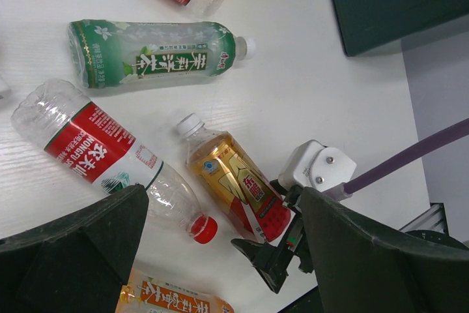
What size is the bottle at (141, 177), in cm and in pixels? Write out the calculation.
Real span ≈ 22.3 cm
Endpoints: (28, 96), (215, 230)
Span in pixels = √((215 - 28)² + (230 - 96)²) = 230 px
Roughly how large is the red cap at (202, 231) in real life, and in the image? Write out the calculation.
Real span ≈ 3.1 cm
Endpoints: (196, 241), (211, 217)
Span in pixels = √((211 - 196)² + (241 - 217)²) = 28 px
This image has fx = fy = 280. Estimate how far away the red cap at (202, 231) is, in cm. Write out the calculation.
Distance from the camera = focal length · real span / span in pixels = 280 · 3.1 / 28 = 31.0 cm
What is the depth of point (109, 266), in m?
0.10
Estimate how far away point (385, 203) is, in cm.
60.6
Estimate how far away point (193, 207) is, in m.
0.32
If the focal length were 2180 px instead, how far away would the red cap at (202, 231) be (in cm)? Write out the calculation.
Distance from the camera = focal length · real span / span in pixels = 2180 · 3.1 / 28 = 241.4 cm
